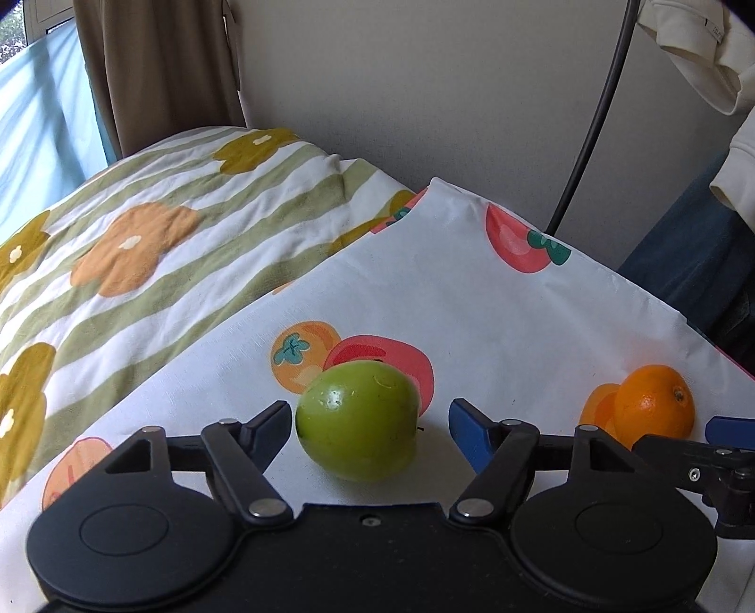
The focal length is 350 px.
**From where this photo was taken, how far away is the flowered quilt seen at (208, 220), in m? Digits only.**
0.590

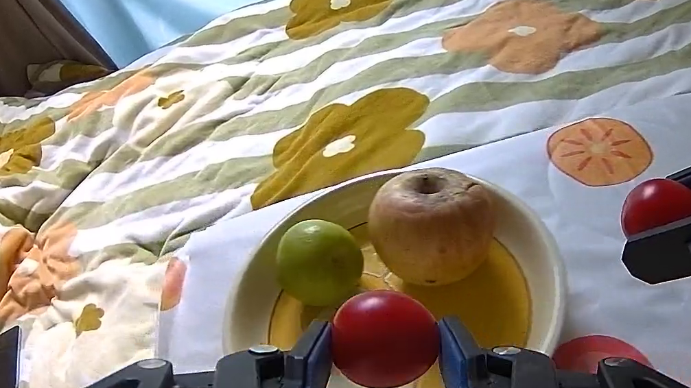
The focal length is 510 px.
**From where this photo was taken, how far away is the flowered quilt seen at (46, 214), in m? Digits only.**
0.846

